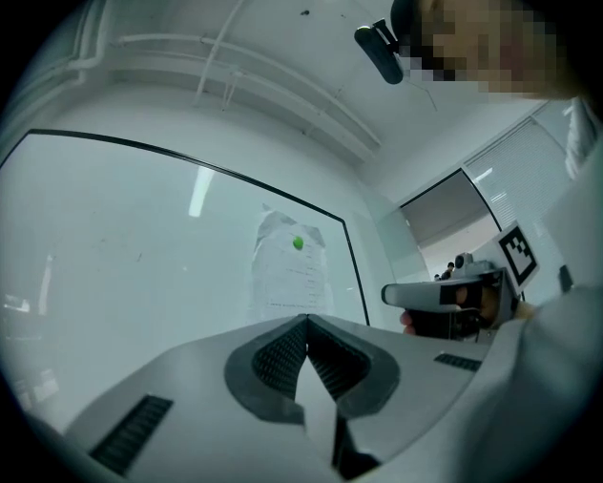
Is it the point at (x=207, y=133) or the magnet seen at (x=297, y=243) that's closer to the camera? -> The magnet seen at (x=297, y=243).
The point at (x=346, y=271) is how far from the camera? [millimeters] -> Around 446 mm.
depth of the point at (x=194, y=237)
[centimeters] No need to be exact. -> Around 21 cm.
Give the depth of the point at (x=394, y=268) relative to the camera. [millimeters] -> Around 870 mm.
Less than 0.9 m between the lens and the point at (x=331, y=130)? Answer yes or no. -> No.
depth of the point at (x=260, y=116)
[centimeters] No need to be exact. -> Around 139 cm.
